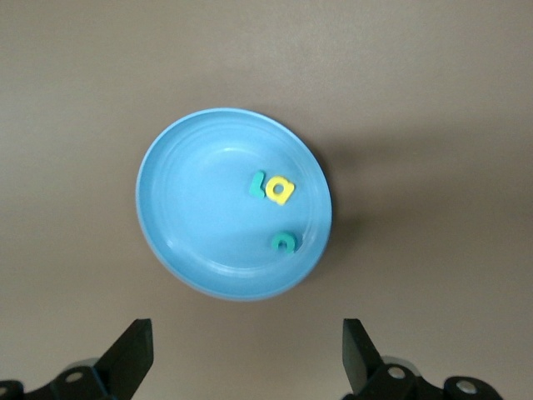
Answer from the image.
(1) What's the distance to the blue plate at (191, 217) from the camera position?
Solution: ~344 mm
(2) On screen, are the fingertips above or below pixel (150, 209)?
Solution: below
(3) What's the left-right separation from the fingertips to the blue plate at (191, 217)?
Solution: left by 72 mm
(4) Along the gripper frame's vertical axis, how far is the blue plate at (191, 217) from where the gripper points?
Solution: up by 32 mm
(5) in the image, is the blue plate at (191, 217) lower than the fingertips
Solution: no
